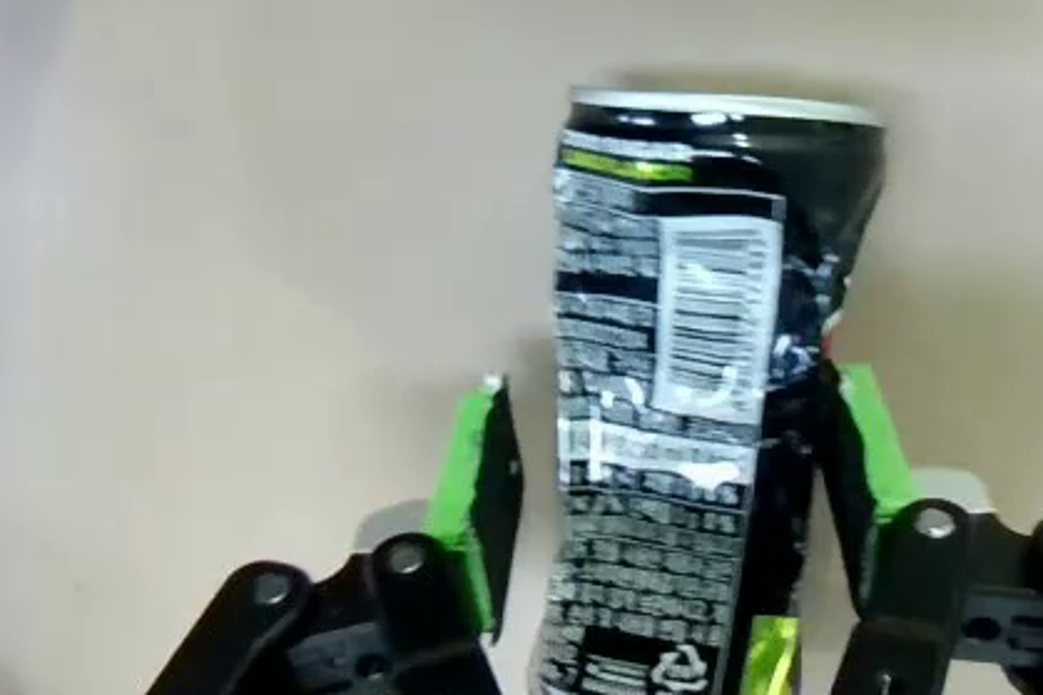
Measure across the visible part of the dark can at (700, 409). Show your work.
Actual size ≈ 3.9 cm
Edge pixels: (558, 404), (819, 415)
Size in the image = √((819 - 558)² + (415 - 404)²) = 261 px
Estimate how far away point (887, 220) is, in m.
0.163
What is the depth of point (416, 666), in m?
0.084
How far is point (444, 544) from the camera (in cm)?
10.7
